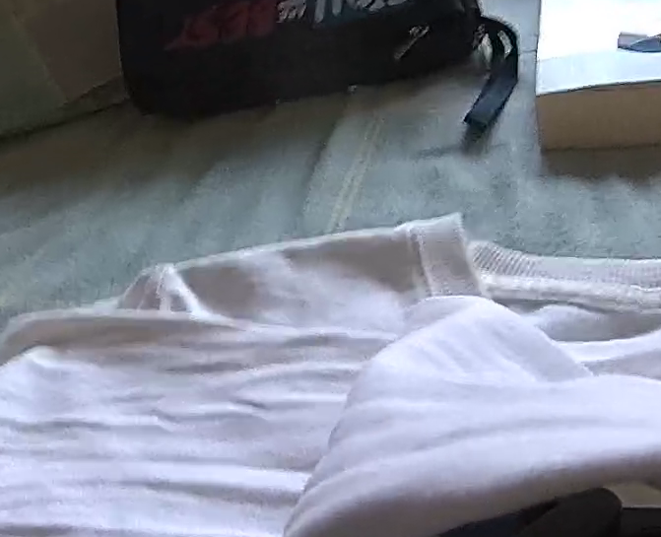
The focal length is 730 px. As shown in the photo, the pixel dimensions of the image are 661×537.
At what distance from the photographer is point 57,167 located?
0.429 m

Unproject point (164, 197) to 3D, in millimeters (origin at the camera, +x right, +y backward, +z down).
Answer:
(-82, -357, -35)

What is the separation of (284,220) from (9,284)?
139 millimetres

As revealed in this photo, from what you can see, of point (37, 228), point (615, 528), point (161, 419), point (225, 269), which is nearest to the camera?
point (615, 528)

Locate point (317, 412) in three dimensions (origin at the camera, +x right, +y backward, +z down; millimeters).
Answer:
(-3, -204, 40)

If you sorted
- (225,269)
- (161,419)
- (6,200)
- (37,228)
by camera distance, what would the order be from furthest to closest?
(6,200), (37,228), (225,269), (161,419)

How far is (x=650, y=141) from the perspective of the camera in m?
0.275

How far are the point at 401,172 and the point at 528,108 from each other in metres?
0.072

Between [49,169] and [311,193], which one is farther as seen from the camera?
[49,169]

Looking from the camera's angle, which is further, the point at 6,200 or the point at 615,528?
the point at 6,200

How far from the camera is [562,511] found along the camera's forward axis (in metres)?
0.090

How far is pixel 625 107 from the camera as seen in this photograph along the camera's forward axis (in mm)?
276

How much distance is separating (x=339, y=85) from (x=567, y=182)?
15.6 centimetres

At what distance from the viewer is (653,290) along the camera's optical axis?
213mm

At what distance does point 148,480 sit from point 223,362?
4.9cm

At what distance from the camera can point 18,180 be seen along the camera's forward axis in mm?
428

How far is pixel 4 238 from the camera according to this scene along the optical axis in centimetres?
37.1

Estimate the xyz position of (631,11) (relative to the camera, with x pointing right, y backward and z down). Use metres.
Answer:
(0.152, -0.322, -0.122)

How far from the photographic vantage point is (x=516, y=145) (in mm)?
303

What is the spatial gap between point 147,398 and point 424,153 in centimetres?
16.2

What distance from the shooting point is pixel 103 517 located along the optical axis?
0.613ft

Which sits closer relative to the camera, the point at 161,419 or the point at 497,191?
the point at 161,419

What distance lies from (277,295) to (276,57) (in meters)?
0.190
